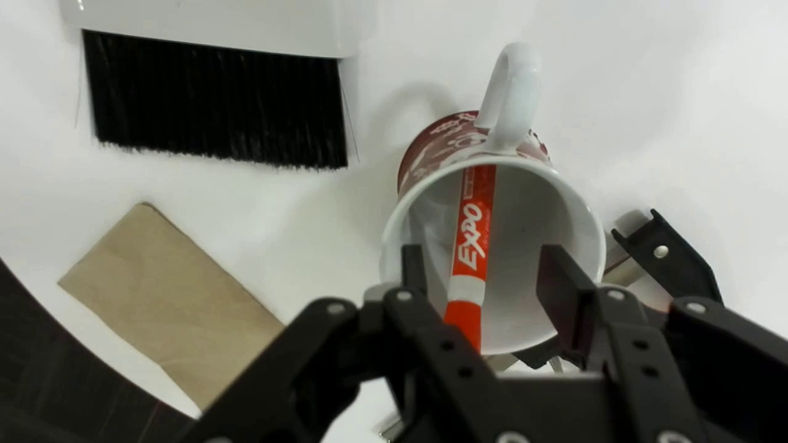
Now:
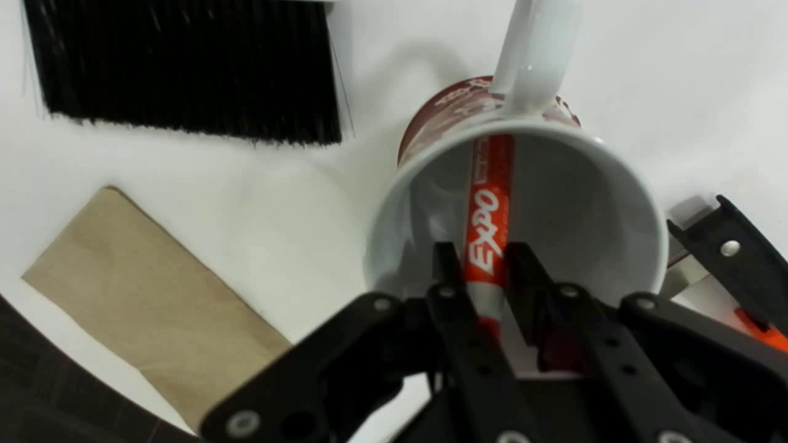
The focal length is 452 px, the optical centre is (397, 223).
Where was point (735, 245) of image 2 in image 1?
[664, 249]
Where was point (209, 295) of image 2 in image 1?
[228, 296]
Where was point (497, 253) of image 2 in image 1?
[480, 254]
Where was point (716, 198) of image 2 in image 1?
[651, 211]
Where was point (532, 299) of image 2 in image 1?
on the gripper
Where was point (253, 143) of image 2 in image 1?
[276, 167]
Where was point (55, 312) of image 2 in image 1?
[85, 314]
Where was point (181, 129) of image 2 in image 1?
[214, 156]
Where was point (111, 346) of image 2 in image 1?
[136, 344]
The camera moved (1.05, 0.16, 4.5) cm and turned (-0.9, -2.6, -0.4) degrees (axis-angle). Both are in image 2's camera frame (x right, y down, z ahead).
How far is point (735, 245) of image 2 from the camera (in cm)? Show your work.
Same point in image 1: (664, 249)
Lens distortion: small
Corrected for the turn = (664, 249) rotated by (0.9, 2.6, 0.4) degrees = (692, 245)
Shift in x = 692 − 735 = -43 px
Pixels from centre = 692 − 397 = 295 px
Depth = (focal length × move right − pixels from centre × move ahead) / shift = (452 × 1.05 − 295 × 4.5) / (-43) = (474.6 − 1327.5) / (-43) = -852.9 / (-43) = 19.8 cm
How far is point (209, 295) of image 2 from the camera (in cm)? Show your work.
Same point in image 1: (228, 296)
Lens distortion: small
Corrected for the turn = (228, 296) rotated by (0.9, 2.6, 0.4) degrees = (251, 287)
Shift in x = 251 − 209 = 42 px
Pixels from centre = 251 − 397 = -146 px
Depth = (focal length × move right − pixels from centre × move ahead) / shift = (452 × 1.05 − (-146) × 4.5) / 42 = (474.6 − (-657)) / 42 = 1131.6 / 42 = 26.9 cm
